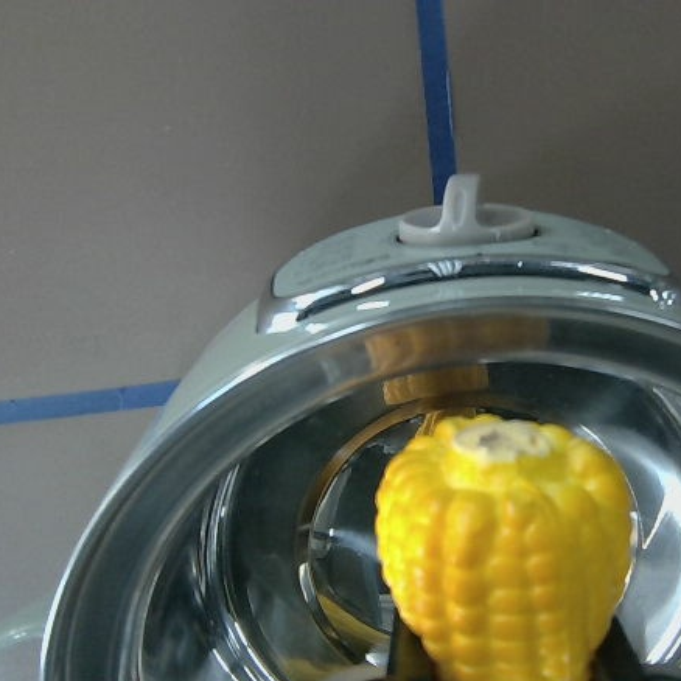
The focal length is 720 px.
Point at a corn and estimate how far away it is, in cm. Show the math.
Position in the image: (504, 527)
Edge pixels: (386, 580), (625, 580)
Span in the image = 625 − 386 = 239 px
True span ≈ 4.5 cm
Depth = focal length × true span / span in the image = 720 × 4.5 / 239 = 13.6 cm
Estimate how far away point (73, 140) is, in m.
0.27
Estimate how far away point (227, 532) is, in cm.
24.0
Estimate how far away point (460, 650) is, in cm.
12.9
